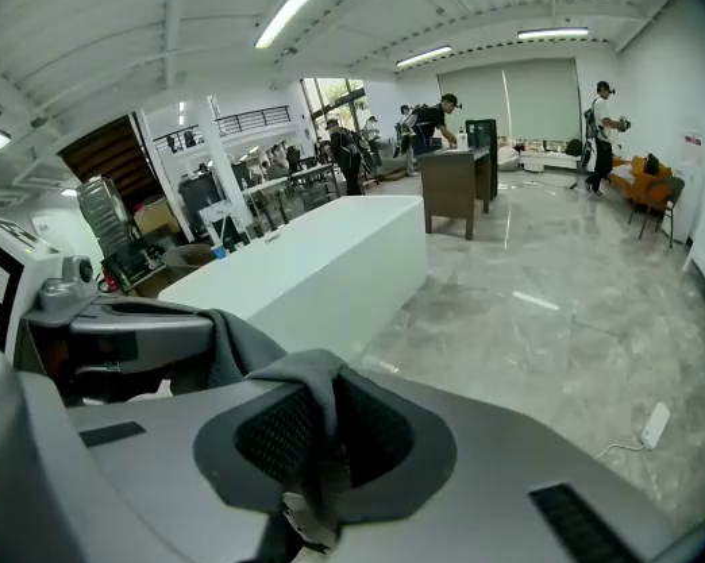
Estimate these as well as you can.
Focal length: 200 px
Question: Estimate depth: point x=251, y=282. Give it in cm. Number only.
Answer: 74

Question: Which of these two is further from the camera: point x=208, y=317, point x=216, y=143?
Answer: point x=216, y=143

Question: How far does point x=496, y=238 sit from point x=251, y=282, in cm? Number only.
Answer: 199

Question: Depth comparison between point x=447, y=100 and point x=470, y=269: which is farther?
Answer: point x=447, y=100

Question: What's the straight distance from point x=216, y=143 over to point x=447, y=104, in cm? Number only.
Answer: 343

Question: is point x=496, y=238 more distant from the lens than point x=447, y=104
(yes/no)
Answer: no

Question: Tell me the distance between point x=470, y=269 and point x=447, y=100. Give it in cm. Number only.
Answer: 237

